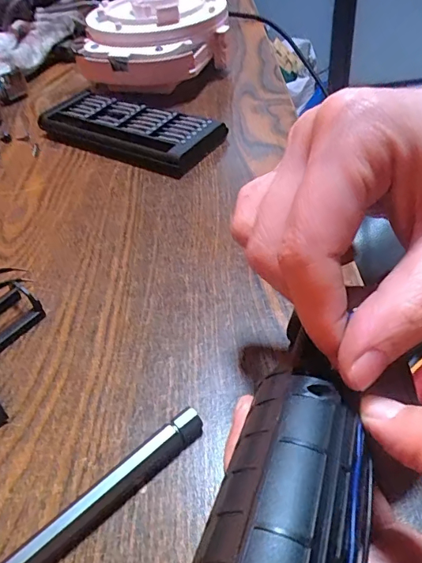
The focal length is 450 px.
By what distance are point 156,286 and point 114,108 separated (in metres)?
0.209

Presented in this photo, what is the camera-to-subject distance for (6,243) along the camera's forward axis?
0.296 m

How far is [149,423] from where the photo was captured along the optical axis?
19.7 centimetres

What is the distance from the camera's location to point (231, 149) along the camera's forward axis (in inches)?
14.06

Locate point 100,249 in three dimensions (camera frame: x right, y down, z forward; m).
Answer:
(-0.069, -0.020, 0.282)

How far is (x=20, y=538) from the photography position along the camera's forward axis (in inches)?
6.63

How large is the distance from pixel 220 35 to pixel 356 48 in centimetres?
145.4

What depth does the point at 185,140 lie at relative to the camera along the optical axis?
34.0cm

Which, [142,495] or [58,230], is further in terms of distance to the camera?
[58,230]

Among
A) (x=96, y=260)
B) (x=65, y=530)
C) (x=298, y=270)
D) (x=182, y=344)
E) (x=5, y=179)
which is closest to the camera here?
(x=298, y=270)

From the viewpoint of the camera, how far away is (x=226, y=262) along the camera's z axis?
0.264m

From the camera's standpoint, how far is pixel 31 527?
17.1 centimetres

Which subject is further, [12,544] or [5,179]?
[5,179]

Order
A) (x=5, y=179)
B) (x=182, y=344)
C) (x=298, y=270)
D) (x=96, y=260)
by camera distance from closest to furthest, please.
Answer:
1. (x=298, y=270)
2. (x=182, y=344)
3. (x=96, y=260)
4. (x=5, y=179)

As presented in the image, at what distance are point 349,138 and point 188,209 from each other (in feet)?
0.634

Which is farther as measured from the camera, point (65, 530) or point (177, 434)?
point (177, 434)

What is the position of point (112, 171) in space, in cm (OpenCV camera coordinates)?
(-7.5, -8.3, 34.4)

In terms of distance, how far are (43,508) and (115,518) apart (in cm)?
3.0

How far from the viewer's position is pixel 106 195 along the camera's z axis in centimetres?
32.3

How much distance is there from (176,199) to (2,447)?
187mm

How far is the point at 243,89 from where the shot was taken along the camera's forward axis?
431 millimetres

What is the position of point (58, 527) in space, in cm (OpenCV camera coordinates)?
(-5.4, 8.8, 16.1)

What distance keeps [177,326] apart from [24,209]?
16.2 centimetres
